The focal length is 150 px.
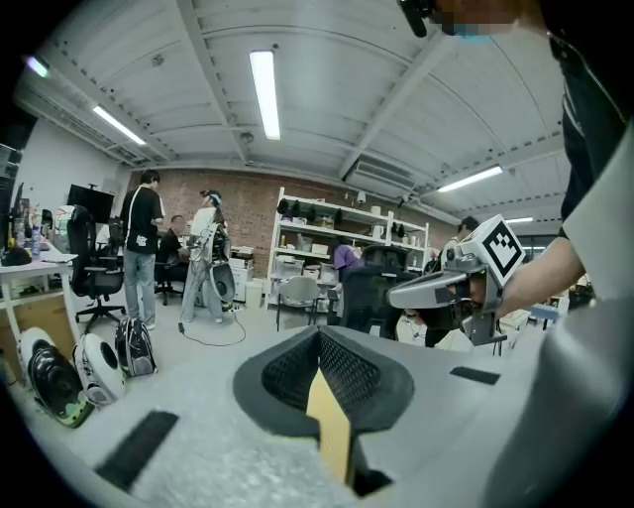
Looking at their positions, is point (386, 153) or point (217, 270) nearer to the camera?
point (217, 270)

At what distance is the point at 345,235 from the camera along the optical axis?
2528 mm

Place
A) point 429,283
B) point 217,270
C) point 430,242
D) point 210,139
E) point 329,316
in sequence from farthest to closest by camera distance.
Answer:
1. point 430,242
2. point 210,139
3. point 217,270
4. point 329,316
5. point 429,283

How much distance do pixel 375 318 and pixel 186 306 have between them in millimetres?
2028

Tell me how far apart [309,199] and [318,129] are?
1144mm

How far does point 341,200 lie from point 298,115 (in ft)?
6.146

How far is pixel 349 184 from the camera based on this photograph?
120.31 inches

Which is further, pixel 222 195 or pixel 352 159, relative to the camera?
pixel 222 195

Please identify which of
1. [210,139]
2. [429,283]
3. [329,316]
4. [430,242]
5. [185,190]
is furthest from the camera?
[430,242]

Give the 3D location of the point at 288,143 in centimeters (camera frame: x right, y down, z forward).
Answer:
(-51.2, -197.9, 233.4)

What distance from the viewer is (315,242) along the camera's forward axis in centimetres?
296.2

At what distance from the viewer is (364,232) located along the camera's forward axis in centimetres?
319.9

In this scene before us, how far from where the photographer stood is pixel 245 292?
2314mm

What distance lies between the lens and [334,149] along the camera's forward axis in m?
2.378

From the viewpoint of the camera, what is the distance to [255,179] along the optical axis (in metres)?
2.864

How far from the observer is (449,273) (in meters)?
0.172

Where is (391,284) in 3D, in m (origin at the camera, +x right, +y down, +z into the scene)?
(0.462, 0.196, 0.859)

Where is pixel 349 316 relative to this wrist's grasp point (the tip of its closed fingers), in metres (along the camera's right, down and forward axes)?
(0.212, 0.381, 0.858)

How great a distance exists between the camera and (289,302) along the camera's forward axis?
5.630 ft

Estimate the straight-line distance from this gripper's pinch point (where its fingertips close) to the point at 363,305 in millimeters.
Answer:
930

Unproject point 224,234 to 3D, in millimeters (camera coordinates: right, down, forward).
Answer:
(-1058, -206, 1544)

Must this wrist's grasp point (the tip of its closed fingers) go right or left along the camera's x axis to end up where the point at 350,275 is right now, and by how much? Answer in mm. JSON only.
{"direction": "right", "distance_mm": 194}

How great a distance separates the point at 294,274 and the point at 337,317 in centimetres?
112.6

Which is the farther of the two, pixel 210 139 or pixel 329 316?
pixel 210 139

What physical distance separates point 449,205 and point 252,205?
5.110 meters

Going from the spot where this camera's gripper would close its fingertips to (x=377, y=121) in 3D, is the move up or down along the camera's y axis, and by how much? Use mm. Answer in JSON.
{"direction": "up", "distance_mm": 1648}

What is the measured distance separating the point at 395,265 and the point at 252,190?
3.066 m
